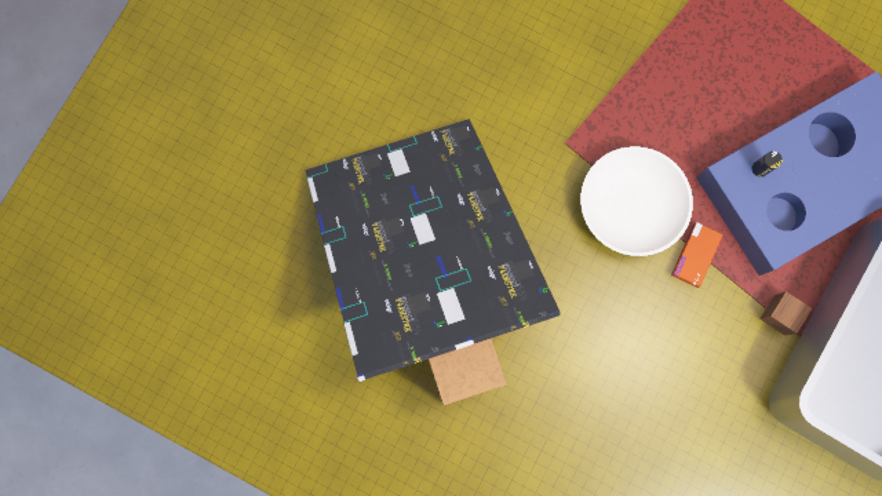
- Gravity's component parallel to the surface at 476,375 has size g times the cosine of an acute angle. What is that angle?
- 90°
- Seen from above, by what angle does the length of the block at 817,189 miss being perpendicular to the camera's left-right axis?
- 59°
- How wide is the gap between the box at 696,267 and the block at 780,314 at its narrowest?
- 0.065 meters
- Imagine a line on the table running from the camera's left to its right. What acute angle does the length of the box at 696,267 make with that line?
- 64°
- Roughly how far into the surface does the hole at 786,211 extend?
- 0.022 meters
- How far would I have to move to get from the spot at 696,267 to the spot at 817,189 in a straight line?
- 0.133 meters
